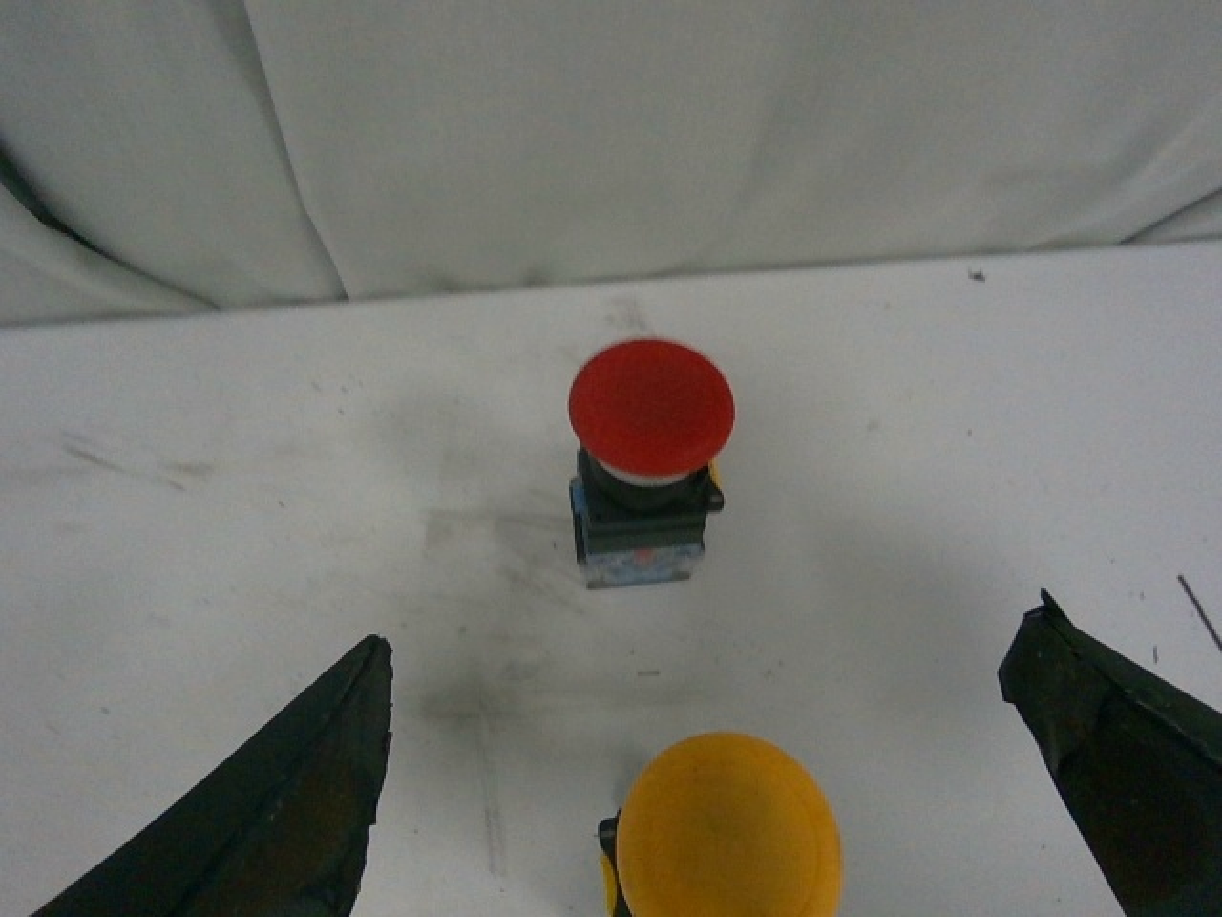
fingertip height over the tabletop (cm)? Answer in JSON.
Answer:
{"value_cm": 11.7}
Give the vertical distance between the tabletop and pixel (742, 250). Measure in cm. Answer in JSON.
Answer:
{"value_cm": 1.7}
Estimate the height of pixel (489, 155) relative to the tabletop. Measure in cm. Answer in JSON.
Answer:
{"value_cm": 7.1}
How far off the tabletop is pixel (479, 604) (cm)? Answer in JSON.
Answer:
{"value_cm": 0.0}
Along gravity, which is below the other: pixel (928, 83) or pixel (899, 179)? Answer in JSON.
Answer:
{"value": "pixel (899, 179)"}
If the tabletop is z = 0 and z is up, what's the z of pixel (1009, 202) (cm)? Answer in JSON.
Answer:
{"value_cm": 3.5}
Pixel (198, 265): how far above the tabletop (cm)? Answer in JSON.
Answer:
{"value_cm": 3.1}
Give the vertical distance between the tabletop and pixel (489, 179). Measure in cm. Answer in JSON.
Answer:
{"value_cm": 6.2}
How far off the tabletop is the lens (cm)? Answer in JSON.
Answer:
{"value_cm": 21.4}
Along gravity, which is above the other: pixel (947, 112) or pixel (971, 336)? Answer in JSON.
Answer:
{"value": "pixel (947, 112)"}
